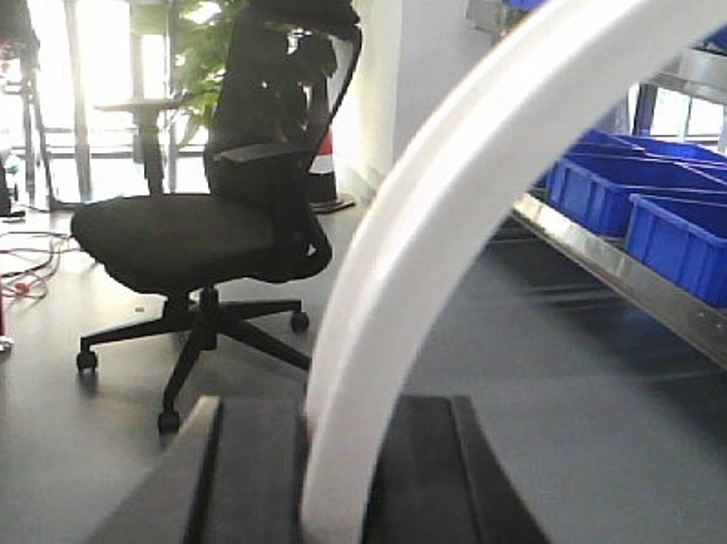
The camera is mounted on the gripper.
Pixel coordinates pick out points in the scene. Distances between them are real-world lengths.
Between point 324,94 and point 52,504, what's the distance?
Answer: around 1.08 m
Looking at this photo, what's the depth of point 293,495?
Answer: around 0.09 m
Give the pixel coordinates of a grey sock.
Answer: no grey sock in this image
